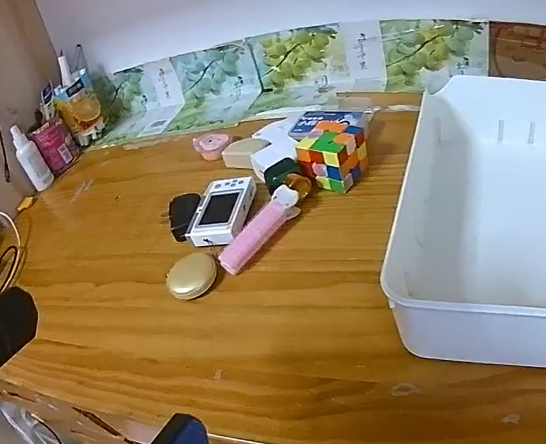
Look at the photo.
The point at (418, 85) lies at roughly 62.0 cm from the camera.
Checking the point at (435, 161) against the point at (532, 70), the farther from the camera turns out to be the point at (532, 70).
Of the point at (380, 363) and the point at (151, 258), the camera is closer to the point at (380, 363).
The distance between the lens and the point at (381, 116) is 57.8 cm.
